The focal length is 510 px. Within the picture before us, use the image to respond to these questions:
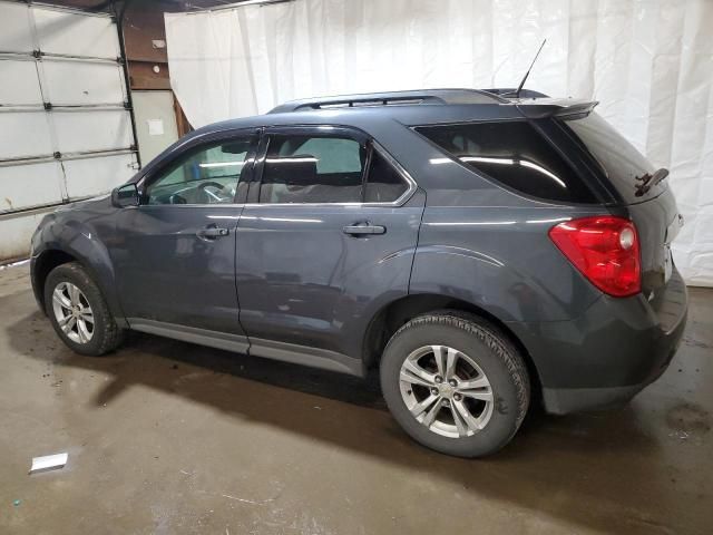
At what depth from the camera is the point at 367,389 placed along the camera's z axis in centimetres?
300

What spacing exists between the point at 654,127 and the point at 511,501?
334 cm

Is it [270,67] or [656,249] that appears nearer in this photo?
[656,249]

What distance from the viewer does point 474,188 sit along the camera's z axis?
2.13 meters

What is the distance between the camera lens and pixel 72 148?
661 centimetres

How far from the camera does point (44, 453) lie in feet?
8.34

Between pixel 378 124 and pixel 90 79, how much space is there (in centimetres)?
589

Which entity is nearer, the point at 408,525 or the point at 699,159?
the point at 408,525

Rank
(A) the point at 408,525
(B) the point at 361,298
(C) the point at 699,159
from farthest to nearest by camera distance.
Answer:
(C) the point at 699,159 → (B) the point at 361,298 → (A) the point at 408,525

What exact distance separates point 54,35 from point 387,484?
6.65 metres

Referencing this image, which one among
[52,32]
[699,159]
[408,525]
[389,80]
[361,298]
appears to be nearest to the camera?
[408,525]

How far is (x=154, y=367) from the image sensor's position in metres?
3.37

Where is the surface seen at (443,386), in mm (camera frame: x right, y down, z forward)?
(388, 527, 2281)

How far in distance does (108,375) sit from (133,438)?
0.82 meters

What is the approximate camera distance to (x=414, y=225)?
2.21m

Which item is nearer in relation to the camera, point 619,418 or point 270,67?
point 619,418

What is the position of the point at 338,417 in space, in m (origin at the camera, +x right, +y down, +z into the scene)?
(-0.10, 0.80, 2.74)

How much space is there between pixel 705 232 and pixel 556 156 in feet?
9.81

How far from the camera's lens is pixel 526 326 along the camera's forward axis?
6.69 feet

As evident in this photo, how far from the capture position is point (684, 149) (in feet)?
13.3

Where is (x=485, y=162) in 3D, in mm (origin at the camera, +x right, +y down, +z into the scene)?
(534, -437, 2131)

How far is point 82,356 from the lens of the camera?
3.55 metres

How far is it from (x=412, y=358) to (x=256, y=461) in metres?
0.88
